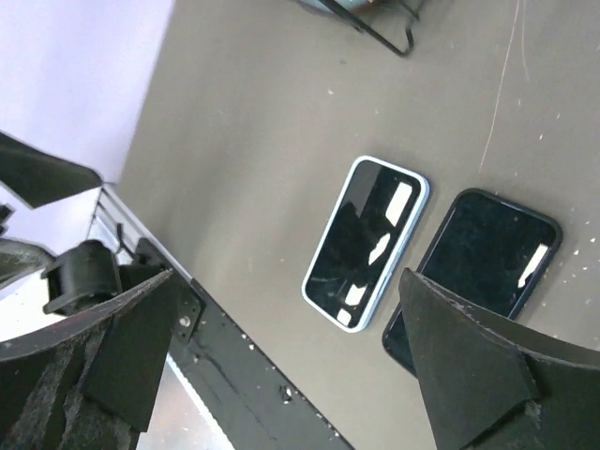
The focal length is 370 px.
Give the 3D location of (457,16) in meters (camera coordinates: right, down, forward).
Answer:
(0.131, -0.177, 0.304)

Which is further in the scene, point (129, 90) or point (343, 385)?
point (129, 90)

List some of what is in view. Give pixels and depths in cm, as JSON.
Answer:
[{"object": "blue-rimmed phone", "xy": [366, 244], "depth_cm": 32.5}, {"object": "black phone case", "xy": [480, 270], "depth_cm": 26.4}, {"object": "grey table", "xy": [253, 112], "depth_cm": 45.6}]

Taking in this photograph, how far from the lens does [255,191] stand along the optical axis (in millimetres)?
441

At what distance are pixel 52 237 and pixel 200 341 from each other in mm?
439

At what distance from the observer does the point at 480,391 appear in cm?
8.6

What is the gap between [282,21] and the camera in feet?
1.440

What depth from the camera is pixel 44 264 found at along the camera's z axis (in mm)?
229

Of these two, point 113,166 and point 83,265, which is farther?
point 113,166

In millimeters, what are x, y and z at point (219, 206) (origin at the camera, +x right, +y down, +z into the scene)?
(-105, -28, 482)

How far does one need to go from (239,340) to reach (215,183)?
20.7 centimetres

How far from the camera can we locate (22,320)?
42.6 cm

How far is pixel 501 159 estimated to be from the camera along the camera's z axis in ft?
0.893

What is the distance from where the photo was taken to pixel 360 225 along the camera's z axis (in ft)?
1.085

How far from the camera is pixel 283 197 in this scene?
0.411m

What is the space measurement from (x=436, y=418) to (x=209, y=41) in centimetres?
56.6

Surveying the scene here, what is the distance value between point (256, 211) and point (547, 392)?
389 millimetres

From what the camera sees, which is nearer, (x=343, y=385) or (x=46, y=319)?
(x=343, y=385)
